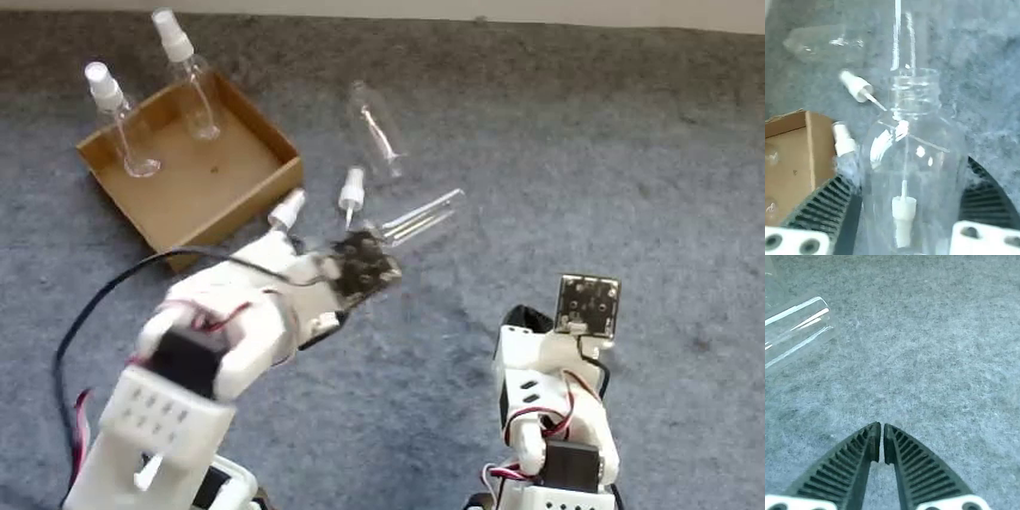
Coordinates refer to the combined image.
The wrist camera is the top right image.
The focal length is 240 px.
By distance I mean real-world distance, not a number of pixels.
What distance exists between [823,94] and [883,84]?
8.5cm

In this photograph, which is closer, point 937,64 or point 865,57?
point 937,64

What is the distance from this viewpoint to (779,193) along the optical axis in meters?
0.309

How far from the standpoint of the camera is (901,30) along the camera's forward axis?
0.852 feet

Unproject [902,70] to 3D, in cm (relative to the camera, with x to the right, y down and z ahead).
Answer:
(1.1, -6.0, 25.4)

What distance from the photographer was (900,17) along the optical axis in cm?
26.2

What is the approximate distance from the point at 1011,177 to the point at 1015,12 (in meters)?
0.139

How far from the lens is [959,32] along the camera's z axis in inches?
9.12

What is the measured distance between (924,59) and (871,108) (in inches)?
3.00

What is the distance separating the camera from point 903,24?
25.9 centimetres

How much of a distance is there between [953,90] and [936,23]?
0.071m

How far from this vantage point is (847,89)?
284mm

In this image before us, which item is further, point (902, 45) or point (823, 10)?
point (823, 10)

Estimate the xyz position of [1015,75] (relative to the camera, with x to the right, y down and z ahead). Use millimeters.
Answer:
(103, -44, 207)

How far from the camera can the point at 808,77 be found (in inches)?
12.39

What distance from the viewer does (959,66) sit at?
0.750 feet

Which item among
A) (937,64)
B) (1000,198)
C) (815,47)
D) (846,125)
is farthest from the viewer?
(815,47)
